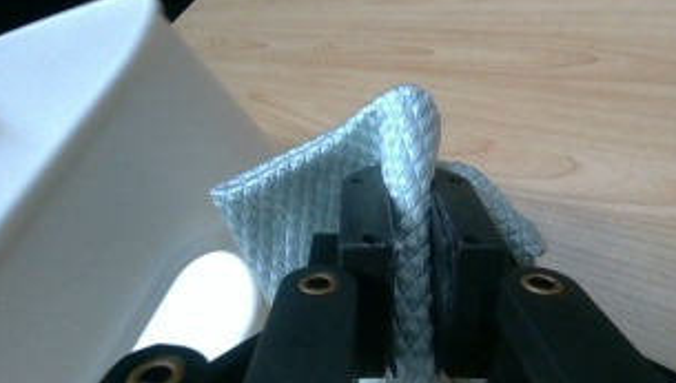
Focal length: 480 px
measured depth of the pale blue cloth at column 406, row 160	4 in.
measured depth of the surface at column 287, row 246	5 in.
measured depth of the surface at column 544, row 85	9 in.
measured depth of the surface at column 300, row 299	3 in.
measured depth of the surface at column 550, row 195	8 in.
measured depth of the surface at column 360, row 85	12 in.
